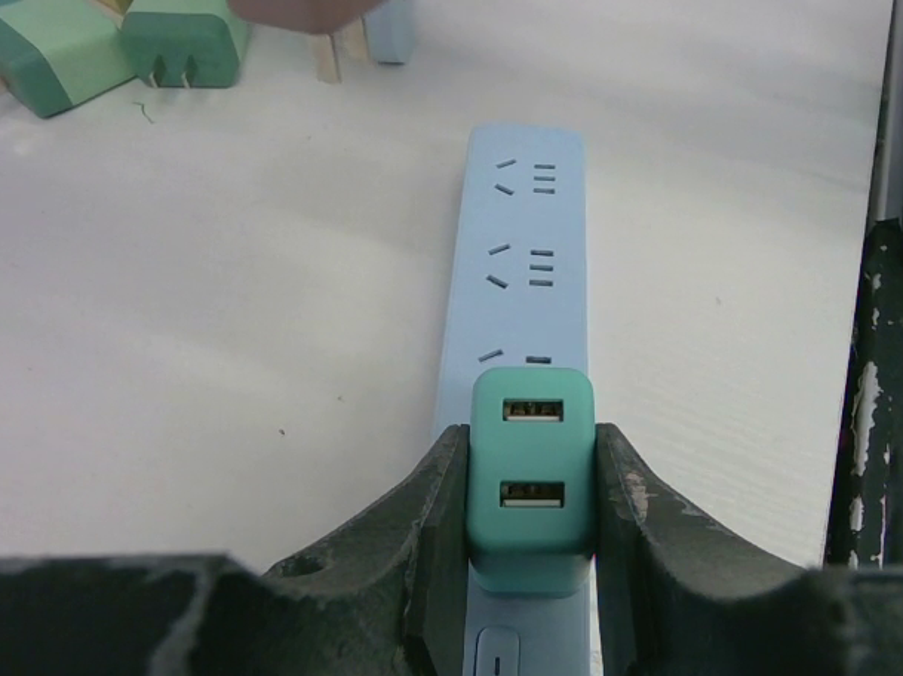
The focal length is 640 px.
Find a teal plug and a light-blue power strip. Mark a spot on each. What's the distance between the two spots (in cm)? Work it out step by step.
Teal plug: pixel (531, 433), depth: about 12.7 cm
Light-blue power strip: pixel (518, 277), depth: about 20.8 cm
Difference in the image plane: about 4.1 cm
Depth difference = 20.8 - 12.7 = 8.1 cm
Distance = sqrt(difference in the image plane^2 + depth difference^2) = sqrt(4.1^2 + 8.1^2) = 9.1 cm
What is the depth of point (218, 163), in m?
0.261
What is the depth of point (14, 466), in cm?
18.9
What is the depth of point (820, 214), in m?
0.276
